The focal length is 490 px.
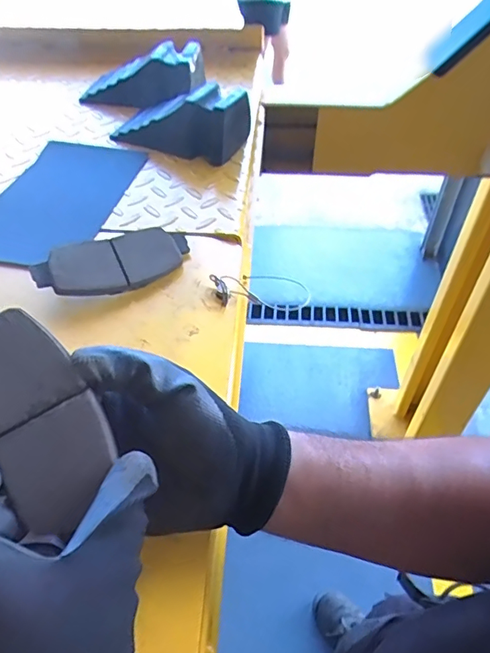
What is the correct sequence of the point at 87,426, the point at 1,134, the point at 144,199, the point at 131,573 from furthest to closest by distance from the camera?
the point at 1,134
the point at 144,199
the point at 87,426
the point at 131,573

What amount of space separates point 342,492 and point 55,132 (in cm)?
61.8

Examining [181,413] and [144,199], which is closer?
[181,413]

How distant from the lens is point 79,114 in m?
0.738

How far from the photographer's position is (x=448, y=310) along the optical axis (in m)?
1.422

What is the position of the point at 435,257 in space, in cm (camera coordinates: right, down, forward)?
(94.6, -34.1, 245.1)

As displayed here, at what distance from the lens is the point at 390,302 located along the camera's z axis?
229.8 cm

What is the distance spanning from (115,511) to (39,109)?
723 mm

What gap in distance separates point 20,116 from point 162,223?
37.2 centimetres

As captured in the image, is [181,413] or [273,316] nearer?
[181,413]

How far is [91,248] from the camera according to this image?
454 mm

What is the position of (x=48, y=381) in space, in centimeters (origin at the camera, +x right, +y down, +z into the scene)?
(-10.3, 2.9, 25.8)

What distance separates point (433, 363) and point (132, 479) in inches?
58.49

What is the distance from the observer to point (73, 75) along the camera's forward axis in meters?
0.846

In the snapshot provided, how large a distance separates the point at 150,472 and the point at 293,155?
0.889 m

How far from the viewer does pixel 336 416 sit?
1.836 meters

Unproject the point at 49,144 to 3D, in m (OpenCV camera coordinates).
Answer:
(-0.264, -0.247, 0.667)

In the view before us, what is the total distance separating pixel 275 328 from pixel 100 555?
194.4 centimetres

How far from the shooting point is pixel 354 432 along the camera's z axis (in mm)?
1841

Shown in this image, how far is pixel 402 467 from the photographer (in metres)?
0.332

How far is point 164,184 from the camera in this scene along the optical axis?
591 mm

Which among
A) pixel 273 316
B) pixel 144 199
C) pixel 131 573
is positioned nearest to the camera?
pixel 131 573

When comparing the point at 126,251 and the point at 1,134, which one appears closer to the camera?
the point at 126,251
